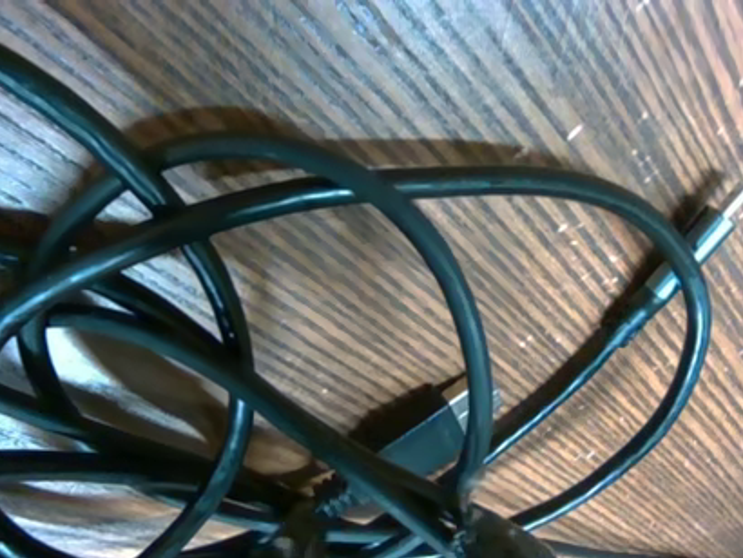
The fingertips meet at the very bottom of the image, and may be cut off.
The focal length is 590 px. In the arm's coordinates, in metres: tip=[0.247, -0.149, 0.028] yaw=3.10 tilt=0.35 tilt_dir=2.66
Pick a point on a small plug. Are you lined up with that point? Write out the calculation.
Small plug: pixel (711, 227)
Where the gripper would land: (377, 490)
Gap right in the image: about 0.083 m
Gap up in the image: about 0.027 m
Image right, in the arm's axes = (cos(yaw), sin(yaw)) = (cos(3.10), sin(3.10)) = (-0.999, 0.042)
Image up, in the arm's axes = (-sin(yaw), cos(yaw)) = (-0.042, -0.999)
Move = gap right * image right + gap up * image up = 0.083 * (-0.999, 0.042) + 0.027 * (-0.042, -0.999) = (-0.084, -0.023) m
Target = tip + move = (0.247, -0.149) + (-0.084, -0.023) = (0.163, -0.172) m
Length of the move = sqrt((-0.084)^2 + (-0.023)^2) = 0.087 m
Lined up (within 0.02 m)? 0.087 >= 0.02, so no
